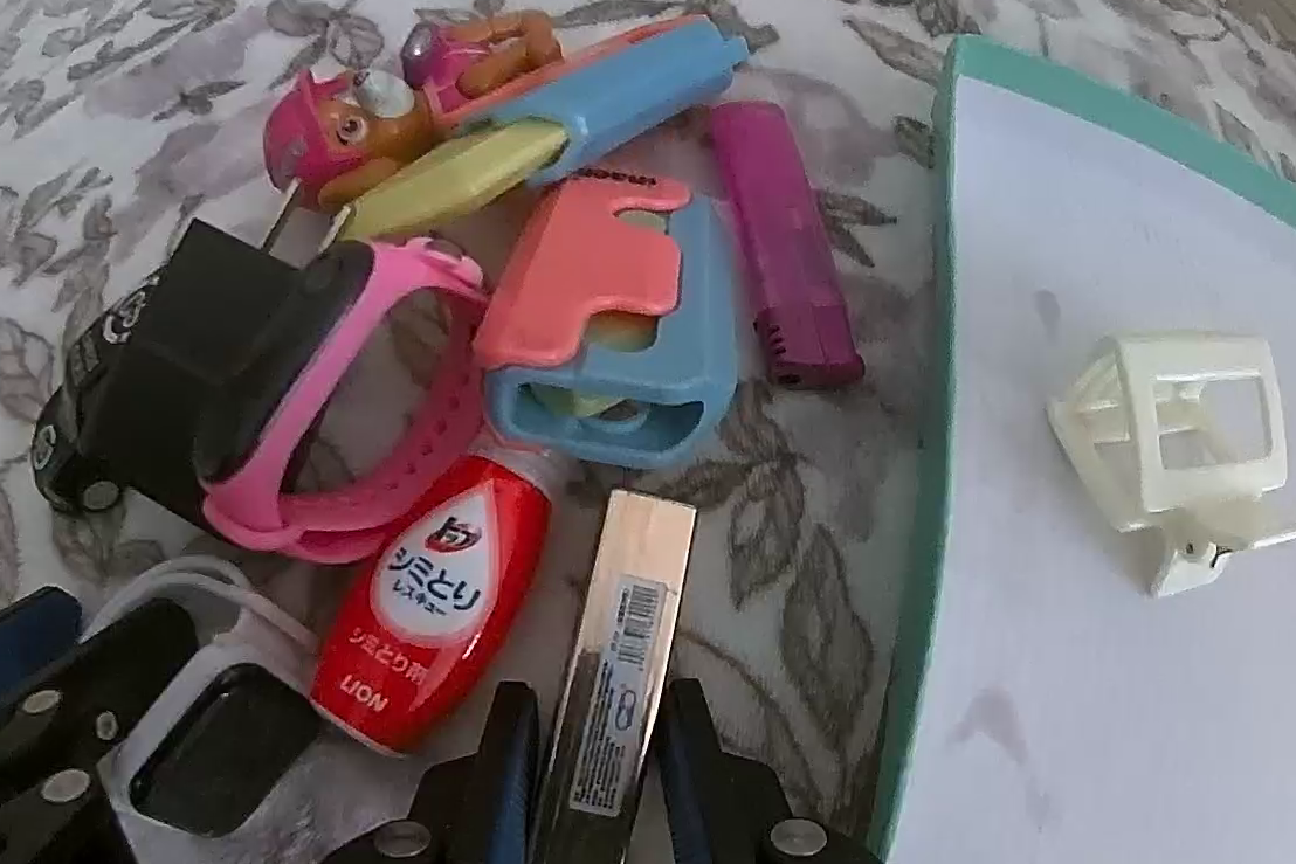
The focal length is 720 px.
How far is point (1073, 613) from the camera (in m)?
0.12
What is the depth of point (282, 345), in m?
0.10
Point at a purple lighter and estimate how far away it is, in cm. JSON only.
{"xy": [783, 241], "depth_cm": 14.5}
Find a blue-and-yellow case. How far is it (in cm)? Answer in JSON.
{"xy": [580, 130], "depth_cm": 13.0}
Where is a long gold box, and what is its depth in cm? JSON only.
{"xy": [615, 697], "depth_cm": 11.0}
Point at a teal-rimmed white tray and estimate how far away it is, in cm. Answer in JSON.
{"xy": [1125, 742], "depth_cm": 11.1}
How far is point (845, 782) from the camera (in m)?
0.12
